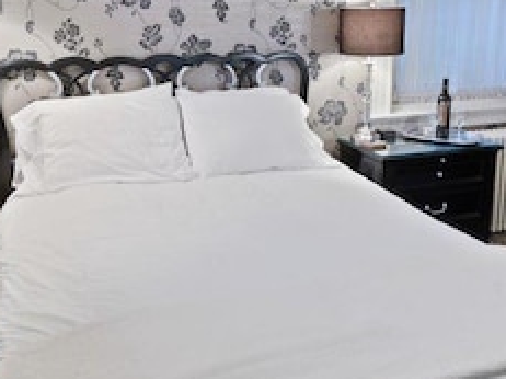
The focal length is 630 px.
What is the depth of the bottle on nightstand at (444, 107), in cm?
323.0
